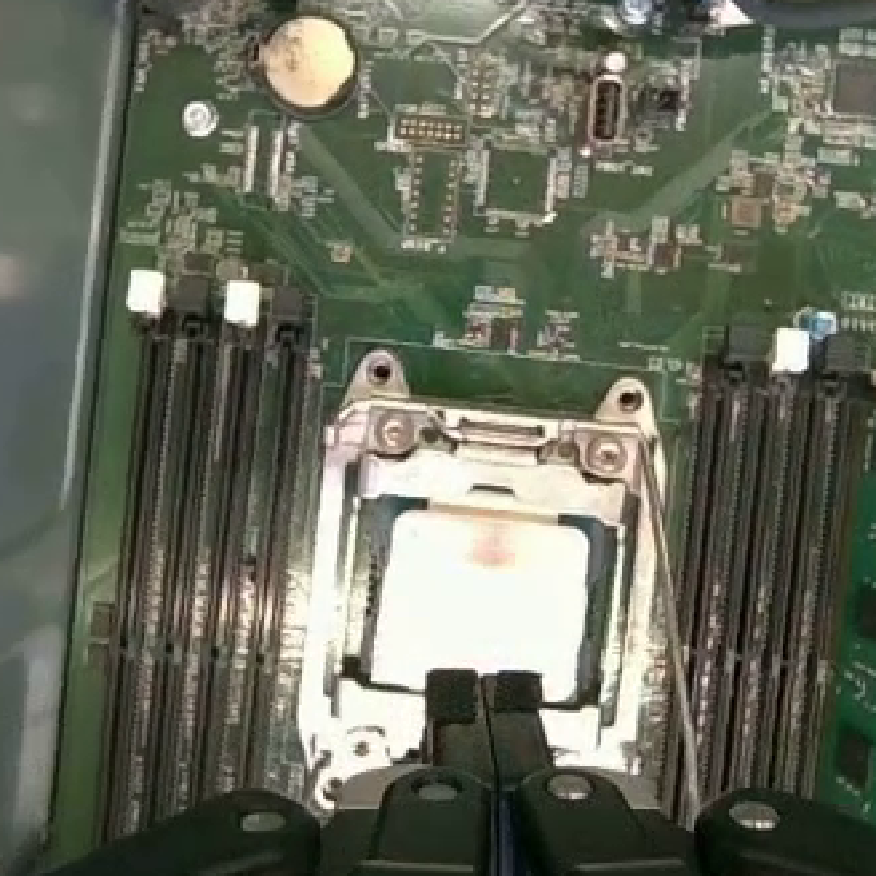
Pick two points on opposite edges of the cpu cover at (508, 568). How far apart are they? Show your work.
Physical size ≈ 7.9 cm
Endpoints: (310, 573), (667, 565)
Apparent size = √((667 - 310)² + (573 - 565)²) = 357 px
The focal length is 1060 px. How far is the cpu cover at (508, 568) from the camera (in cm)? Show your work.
Distance = focal length · physical size / apparent size = 1060 · 7.9 / 357 = 23.5 cm
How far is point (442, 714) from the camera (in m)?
0.141
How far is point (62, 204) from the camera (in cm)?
21.3
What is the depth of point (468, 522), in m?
0.228
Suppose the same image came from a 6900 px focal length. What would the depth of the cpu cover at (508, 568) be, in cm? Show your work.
Distance = focal length · physical size / apparent size = 6900 · 7.9 / 357 = 152.7 cm
